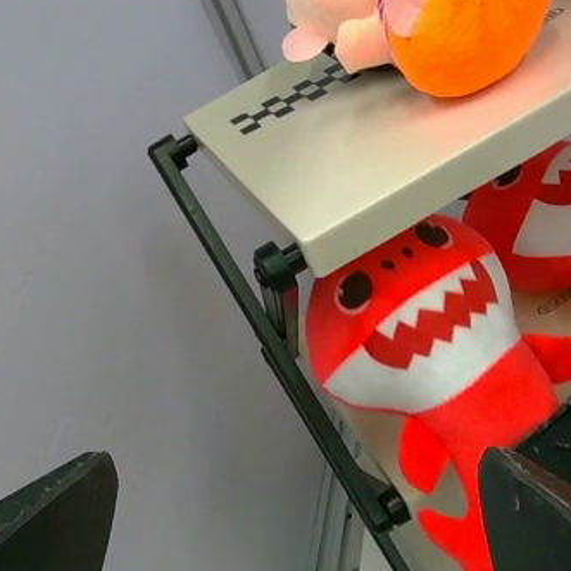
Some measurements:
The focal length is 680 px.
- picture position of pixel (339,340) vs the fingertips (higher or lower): higher
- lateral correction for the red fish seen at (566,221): right
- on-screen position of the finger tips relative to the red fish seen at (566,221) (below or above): below
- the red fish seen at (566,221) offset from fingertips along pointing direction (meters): 0.290
